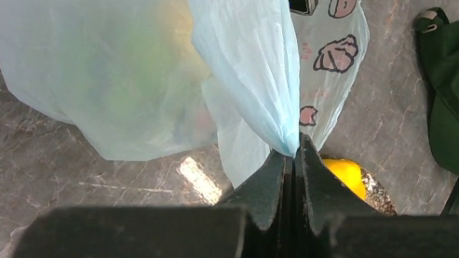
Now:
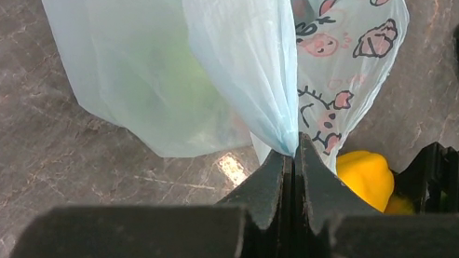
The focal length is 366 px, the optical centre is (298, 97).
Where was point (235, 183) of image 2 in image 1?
[195, 185]
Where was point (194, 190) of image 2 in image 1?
[149, 194]
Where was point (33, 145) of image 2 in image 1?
out of view
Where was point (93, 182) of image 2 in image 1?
[28, 192]
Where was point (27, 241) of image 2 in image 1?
on the gripper
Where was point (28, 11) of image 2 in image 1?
out of view
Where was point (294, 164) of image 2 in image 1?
on the gripper
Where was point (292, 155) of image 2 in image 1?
on the gripper
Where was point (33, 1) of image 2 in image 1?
out of view
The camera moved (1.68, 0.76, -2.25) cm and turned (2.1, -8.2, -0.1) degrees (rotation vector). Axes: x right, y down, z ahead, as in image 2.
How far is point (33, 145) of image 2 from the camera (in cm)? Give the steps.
Match in image 1: out of view, so can't triangulate
Estimated depth ≈ 30.5 cm
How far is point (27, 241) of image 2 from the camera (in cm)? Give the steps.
Match in image 1: it moves with the camera, so can't triangulate
Estimated depth ≈ 3.2 cm
